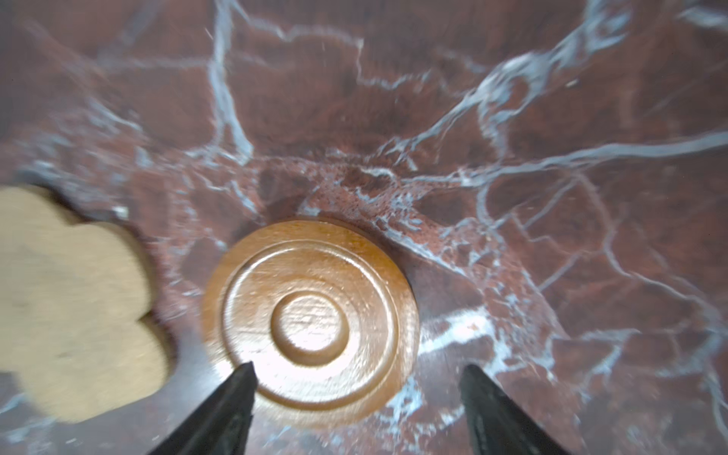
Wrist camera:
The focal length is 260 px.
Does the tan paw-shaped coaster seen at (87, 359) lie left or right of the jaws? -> Left
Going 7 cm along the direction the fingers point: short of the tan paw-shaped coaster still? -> Nope
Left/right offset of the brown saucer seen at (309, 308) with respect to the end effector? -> Left by 2.1 cm
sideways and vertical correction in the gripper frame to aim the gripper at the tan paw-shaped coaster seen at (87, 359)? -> Left by 14.5 cm, down by 3.6 cm
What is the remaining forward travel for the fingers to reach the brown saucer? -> 3.6 cm
